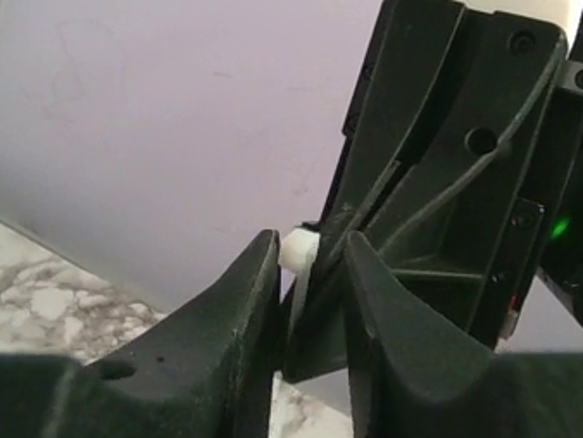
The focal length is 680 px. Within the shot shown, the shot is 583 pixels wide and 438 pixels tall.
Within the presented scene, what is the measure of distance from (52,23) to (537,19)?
2.370ft

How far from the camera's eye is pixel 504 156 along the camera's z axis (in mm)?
197

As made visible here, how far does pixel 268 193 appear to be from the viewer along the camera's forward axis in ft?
2.59

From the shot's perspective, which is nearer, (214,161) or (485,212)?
(485,212)

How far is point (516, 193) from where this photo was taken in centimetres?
20.0

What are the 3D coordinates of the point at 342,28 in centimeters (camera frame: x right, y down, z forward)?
(5.5, -20.5, 71.1)

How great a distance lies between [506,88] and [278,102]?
581 mm

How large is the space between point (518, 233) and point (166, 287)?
2.291ft

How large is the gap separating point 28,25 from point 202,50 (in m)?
0.23

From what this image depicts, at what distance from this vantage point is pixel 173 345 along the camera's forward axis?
0.09m

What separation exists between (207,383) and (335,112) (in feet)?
2.24

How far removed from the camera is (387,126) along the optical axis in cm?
19.0

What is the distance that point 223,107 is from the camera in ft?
2.54

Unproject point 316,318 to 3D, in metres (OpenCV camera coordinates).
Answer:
(0.006, 0.022, 0.154)

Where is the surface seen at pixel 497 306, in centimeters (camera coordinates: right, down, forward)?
(6.4, 2.7, 20.8)

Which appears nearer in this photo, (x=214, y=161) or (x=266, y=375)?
(x=266, y=375)

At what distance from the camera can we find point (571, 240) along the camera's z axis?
0.924 ft

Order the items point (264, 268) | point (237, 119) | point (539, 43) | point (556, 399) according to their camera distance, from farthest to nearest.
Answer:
point (237, 119), point (539, 43), point (264, 268), point (556, 399)

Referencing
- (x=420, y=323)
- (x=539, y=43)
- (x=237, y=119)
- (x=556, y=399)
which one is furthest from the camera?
(x=237, y=119)

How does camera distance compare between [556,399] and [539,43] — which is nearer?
[556,399]

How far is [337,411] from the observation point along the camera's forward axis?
0.77 meters

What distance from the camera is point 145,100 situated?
2.618 ft
